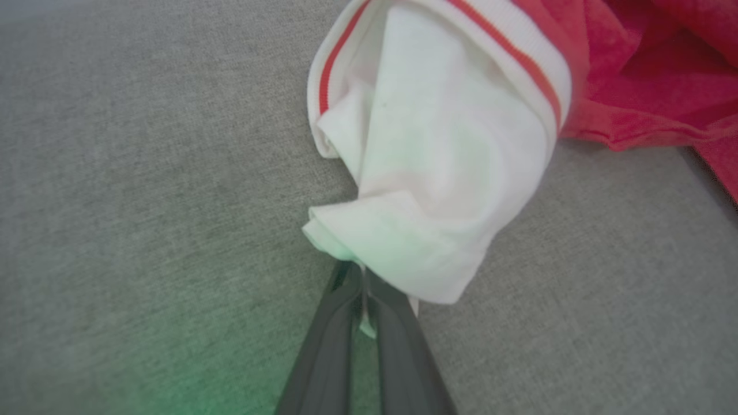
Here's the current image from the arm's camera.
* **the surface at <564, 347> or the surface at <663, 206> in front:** the surface at <564, 347>
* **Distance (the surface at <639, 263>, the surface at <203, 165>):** 0.193 meters
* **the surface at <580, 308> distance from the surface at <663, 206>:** 0.076 meters
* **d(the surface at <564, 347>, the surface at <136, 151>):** 0.184 meters
